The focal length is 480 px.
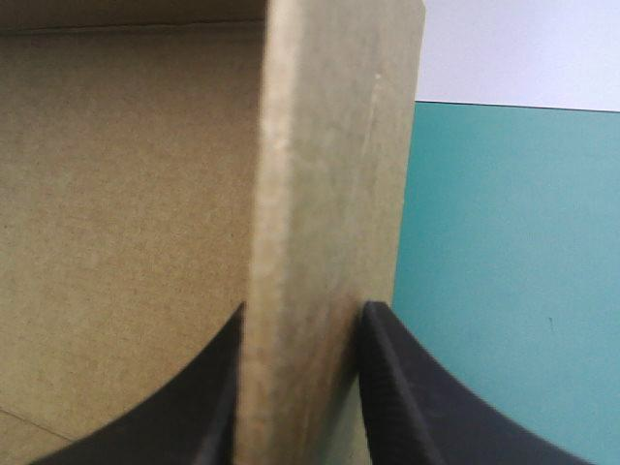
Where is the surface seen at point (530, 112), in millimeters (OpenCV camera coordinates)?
(217, -95, 473)

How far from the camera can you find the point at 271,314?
0.07 m

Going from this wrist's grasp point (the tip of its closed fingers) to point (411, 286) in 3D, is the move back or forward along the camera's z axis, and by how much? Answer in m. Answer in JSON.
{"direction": "forward", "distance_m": 0.292}

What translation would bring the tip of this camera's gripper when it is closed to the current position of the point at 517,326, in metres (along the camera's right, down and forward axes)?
(0.158, 0.057, 0.246)

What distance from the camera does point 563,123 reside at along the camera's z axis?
1.490ft

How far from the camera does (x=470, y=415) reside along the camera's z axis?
0.238ft

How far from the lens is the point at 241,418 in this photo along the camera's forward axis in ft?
0.24

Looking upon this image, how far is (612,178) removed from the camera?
0.41 meters

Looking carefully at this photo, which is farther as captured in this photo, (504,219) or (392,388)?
(504,219)

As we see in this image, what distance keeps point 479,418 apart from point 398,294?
0.35 m

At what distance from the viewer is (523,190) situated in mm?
429

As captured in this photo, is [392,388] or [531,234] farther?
[531,234]

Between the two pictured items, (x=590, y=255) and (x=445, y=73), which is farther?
(x=445, y=73)

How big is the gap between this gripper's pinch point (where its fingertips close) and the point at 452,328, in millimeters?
291

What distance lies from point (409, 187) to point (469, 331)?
153mm

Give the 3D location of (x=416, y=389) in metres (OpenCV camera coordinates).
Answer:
(0.018, 0.030, 0.080)

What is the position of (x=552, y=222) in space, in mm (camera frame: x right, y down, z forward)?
(204, 10, 404)

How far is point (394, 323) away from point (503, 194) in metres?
0.37

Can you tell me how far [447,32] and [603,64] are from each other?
0.564 ft

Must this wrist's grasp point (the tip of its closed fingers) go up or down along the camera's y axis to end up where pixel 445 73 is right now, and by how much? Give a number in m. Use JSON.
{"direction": "up", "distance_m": 0.186}

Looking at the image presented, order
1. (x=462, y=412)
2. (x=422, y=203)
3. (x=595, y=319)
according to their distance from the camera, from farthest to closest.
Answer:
(x=422, y=203), (x=595, y=319), (x=462, y=412)

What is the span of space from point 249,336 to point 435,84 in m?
0.51

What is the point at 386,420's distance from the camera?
0.298 feet

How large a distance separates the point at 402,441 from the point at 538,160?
0.42m

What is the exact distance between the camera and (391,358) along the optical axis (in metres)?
0.09

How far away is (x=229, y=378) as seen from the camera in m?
0.08

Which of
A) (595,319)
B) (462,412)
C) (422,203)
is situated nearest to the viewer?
(462,412)
